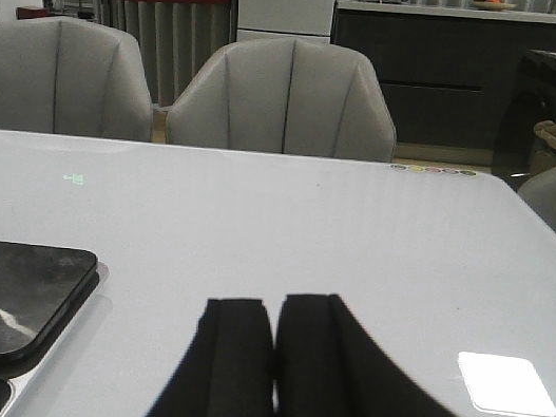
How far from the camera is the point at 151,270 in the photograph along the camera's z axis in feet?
1.646

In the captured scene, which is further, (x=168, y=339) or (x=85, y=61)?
(x=85, y=61)

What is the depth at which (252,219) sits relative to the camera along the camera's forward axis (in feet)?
2.063

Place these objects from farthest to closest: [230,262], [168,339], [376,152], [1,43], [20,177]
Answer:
[1,43]
[376,152]
[20,177]
[230,262]
[168,339]

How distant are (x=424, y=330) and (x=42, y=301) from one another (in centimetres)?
30.8

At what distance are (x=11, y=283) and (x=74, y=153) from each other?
1.432 feet

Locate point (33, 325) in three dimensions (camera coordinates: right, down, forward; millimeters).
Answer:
(-169, 81, 359)

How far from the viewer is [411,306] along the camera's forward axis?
48.2 cm

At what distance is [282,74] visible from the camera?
114.2 cm

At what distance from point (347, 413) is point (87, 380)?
12.66 inches

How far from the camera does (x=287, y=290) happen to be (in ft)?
1.606

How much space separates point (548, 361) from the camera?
42.6 cm

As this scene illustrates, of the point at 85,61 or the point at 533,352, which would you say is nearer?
the point at 533,352

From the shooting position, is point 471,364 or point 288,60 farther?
point 288,60

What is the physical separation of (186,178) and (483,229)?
0.398 metres

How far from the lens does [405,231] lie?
630 millimetres

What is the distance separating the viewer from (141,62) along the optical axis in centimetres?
112.7

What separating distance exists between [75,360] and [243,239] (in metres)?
0.239

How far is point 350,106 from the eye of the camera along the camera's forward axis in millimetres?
1077

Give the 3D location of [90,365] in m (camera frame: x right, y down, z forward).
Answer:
(-0.135, 0.113, 0.374)

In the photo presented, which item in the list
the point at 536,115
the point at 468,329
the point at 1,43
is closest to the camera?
the point at 468,329

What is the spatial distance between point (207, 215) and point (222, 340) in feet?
1.738

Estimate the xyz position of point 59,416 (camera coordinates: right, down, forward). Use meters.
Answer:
(-0.138, 0.131, 0.331)
